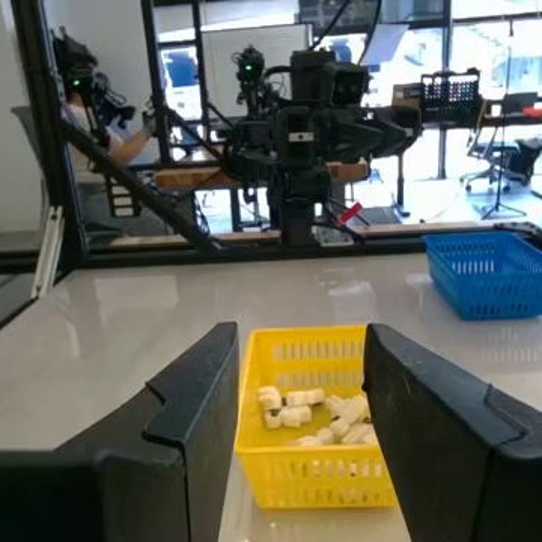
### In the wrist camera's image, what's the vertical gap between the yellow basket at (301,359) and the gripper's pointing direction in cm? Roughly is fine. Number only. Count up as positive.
-16

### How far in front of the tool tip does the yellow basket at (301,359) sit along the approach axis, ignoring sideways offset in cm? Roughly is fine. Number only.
26

